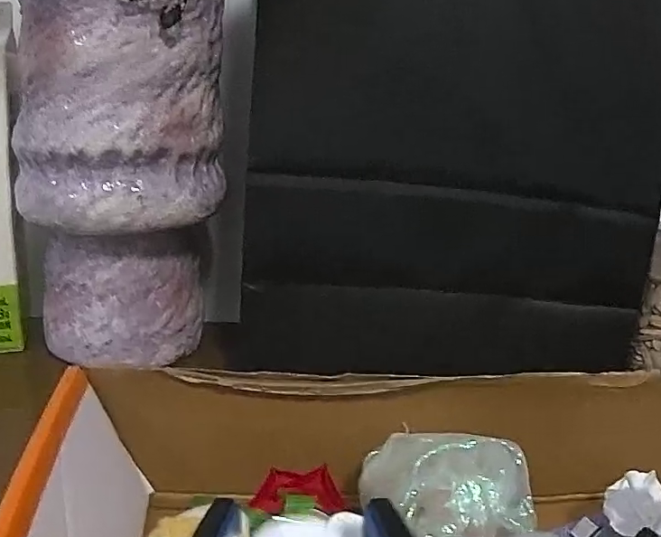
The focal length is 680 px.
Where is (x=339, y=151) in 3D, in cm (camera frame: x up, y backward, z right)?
(6.7, -38.0, 0.6)

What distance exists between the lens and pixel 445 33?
364mm

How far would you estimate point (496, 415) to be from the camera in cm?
28.6

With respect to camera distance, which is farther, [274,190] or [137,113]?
[274,190]

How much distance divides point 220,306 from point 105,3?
22.1 centimetres

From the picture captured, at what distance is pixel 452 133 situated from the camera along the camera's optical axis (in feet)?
1.25

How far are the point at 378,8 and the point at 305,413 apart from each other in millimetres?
225

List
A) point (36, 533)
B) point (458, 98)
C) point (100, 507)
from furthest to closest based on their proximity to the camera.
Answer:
point (458, 98), point (100, 507), point (36, 533)

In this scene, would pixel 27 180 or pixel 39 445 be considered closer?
pixel 39 445

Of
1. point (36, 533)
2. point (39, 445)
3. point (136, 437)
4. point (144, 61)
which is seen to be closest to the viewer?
point (36, 533)

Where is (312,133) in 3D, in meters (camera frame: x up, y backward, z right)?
(0.076, -0.375, -0.010)

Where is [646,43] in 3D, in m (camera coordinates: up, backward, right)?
(0.138, -0.357, 0.188)

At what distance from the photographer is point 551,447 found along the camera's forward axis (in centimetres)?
29.5

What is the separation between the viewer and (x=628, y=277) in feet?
1.33

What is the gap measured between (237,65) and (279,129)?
94 millimetres

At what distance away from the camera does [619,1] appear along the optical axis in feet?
1.16

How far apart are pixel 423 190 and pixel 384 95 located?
0.195 ft

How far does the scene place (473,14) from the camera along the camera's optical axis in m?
0.36

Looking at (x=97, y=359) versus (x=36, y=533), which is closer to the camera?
(x=36, y=533)

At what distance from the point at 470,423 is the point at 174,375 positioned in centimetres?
12.9

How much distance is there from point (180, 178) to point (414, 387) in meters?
0.19

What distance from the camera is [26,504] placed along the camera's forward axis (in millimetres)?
177

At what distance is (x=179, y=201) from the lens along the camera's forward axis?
377mm
